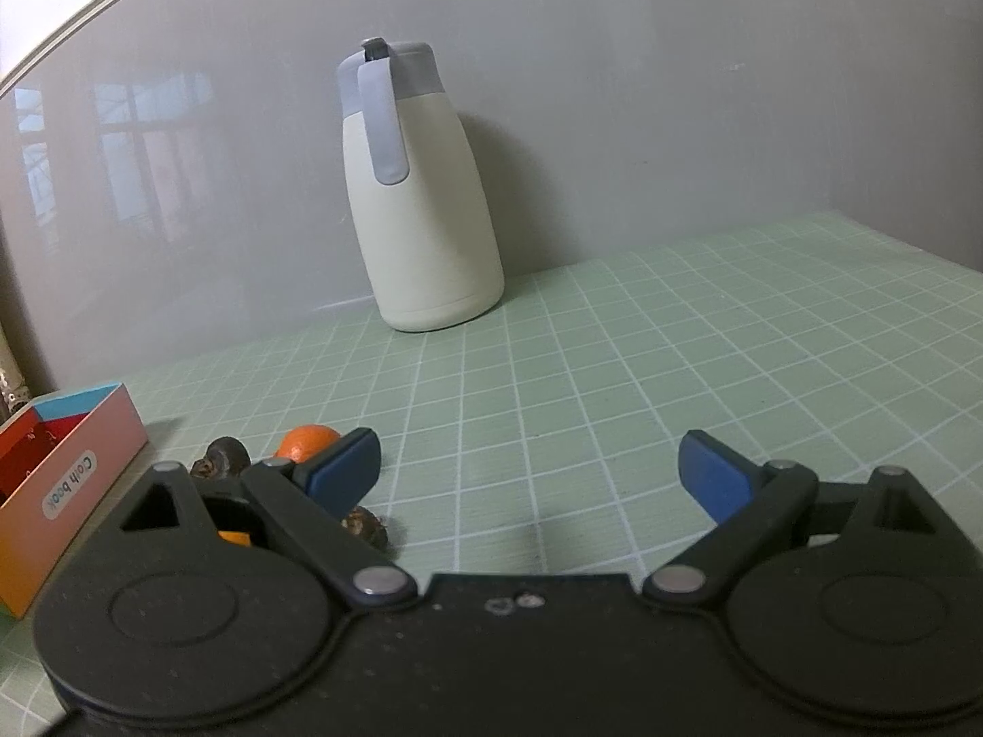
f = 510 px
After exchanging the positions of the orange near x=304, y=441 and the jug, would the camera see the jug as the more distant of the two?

no

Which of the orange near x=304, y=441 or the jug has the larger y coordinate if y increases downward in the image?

the orange

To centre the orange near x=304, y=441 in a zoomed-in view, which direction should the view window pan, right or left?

left

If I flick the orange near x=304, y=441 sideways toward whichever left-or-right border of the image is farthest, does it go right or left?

right

